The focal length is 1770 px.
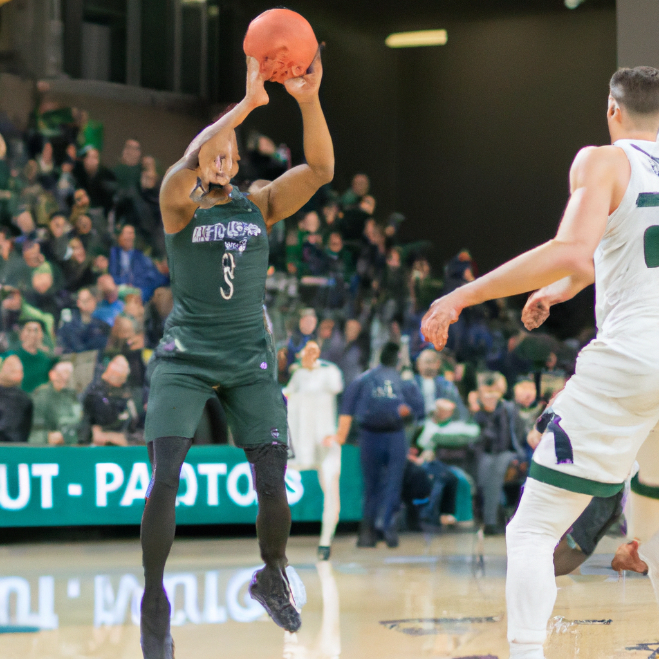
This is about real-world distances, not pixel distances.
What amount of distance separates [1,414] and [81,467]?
901 millimetres

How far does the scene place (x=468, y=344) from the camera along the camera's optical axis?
2131cm

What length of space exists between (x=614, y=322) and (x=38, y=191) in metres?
16.1

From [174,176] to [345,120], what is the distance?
2457 centimetres

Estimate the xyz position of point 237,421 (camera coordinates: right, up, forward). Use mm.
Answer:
(-352, -352, 6789)

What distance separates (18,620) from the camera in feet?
32.0

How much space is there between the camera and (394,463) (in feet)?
53.4

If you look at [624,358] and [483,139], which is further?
[483,139]

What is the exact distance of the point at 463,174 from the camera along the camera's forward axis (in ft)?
101

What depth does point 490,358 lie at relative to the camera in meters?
20.3

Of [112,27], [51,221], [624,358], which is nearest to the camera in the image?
[624,358]

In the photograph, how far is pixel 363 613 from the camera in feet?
32.8

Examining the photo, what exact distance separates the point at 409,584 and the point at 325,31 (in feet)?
63.0

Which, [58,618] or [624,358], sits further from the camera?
[58,618]

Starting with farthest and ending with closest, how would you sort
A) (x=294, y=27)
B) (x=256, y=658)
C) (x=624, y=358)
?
(x=256, y=658)
(x=294, y=27)
(x=624, y=358)

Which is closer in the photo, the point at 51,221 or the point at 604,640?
the point at 604,640

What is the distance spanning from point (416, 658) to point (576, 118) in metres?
21.9

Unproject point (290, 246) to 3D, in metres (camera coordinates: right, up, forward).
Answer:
(-0.49, 1.05, 22.47)

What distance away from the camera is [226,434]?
57.2 ft

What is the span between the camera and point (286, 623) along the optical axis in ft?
21.7

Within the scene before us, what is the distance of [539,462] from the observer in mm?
5628

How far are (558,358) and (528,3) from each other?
1143cm

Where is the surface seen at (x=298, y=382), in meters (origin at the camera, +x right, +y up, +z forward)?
(-0.29, -0.49, 16.23)
